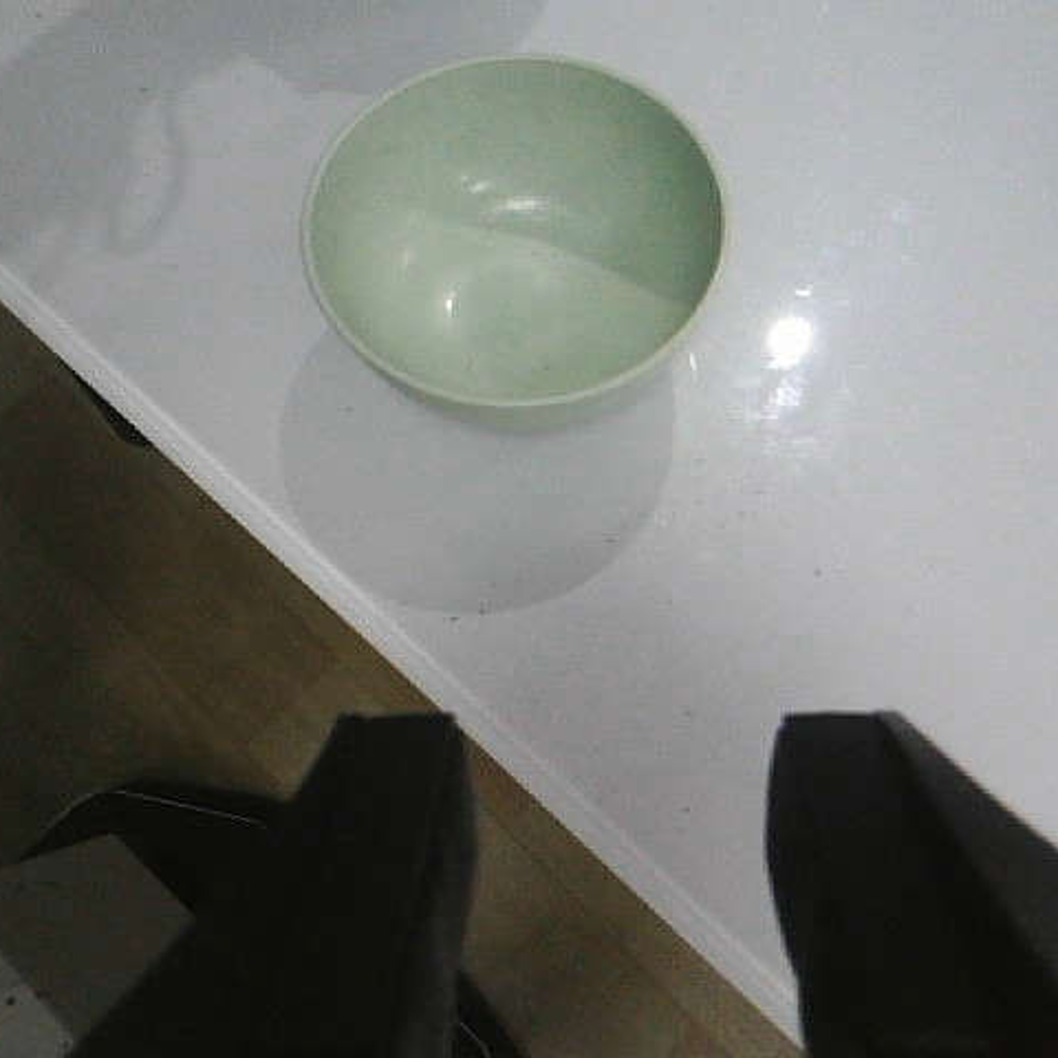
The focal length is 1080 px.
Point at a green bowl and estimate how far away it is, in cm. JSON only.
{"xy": [516, 214], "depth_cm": 41.5}
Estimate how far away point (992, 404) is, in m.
0.401
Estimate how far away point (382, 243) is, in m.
0.382
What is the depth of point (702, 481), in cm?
38.5
